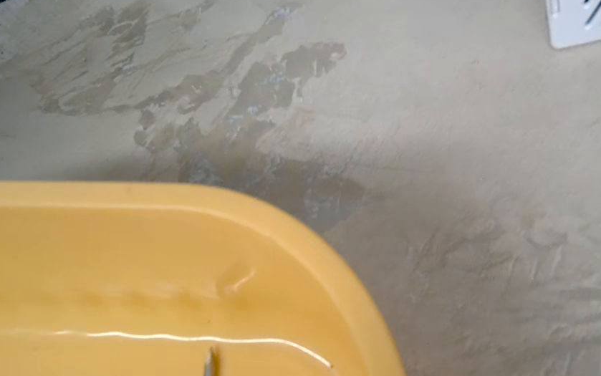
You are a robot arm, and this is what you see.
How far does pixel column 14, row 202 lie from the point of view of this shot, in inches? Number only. 5.4
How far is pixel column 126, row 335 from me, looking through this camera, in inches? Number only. 6.7
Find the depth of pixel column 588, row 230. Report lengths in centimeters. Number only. 13.6
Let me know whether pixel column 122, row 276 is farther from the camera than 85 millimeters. Yes
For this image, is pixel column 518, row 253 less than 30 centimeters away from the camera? Yes
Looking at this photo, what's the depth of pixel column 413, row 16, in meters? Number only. 0.230
